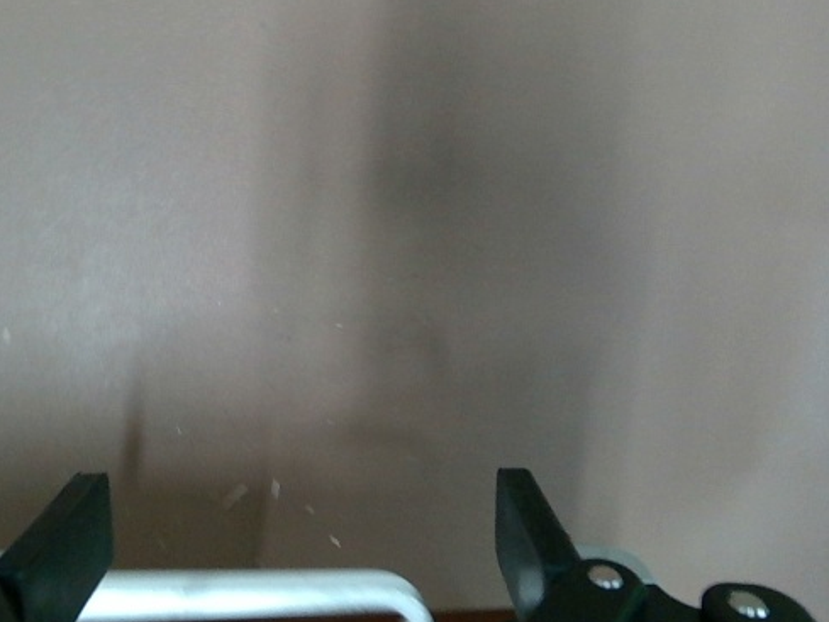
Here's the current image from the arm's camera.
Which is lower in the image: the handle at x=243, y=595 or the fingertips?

In the image, the handle at x=243, y=595 appears lower than the fingertips.

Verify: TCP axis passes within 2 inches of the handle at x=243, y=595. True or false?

False.

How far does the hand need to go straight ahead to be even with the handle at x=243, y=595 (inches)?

It's 2.1 inches.

